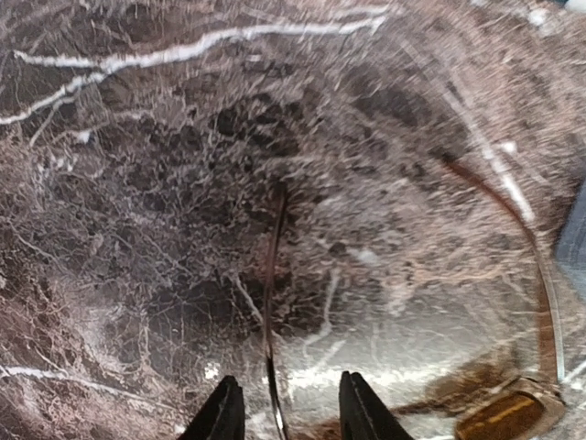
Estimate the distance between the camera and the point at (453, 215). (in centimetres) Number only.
13.6

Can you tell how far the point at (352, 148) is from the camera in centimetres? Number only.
13.5

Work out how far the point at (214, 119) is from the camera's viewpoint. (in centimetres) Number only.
13.4

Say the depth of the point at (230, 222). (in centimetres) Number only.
13.5

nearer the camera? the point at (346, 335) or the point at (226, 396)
point at (226, 396)

